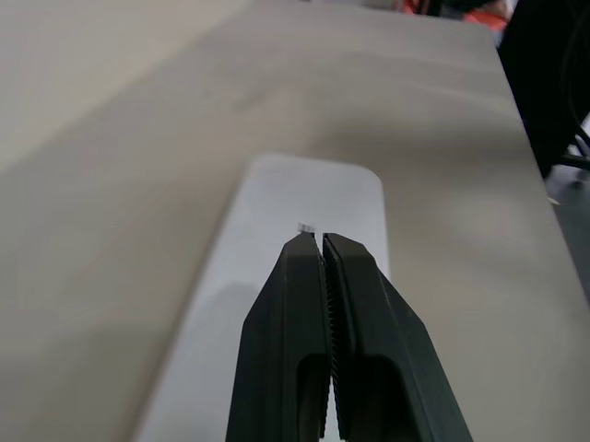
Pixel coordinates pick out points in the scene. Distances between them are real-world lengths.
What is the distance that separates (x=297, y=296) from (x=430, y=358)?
25 millimetres

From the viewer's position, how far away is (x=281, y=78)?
383mm

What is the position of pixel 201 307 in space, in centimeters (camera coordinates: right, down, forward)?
(-4.5, 4.1, 17.4)

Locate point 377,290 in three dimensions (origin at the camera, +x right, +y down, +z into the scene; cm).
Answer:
(1.6, 1.3, 7.0)

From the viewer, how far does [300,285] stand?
0.070 meters

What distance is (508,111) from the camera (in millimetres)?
364

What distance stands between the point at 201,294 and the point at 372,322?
0.132 m

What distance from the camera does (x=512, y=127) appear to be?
342 millimetres

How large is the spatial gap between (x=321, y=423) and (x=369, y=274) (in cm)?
2.9

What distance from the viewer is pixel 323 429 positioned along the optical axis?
0.072 m

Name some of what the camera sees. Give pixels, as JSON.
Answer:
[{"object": "white lid", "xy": [304, 206]}]

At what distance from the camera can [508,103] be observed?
0.377 meters

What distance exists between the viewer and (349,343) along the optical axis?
0.205 feet

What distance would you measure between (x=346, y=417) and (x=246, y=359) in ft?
0.077

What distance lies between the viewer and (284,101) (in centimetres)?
34.9
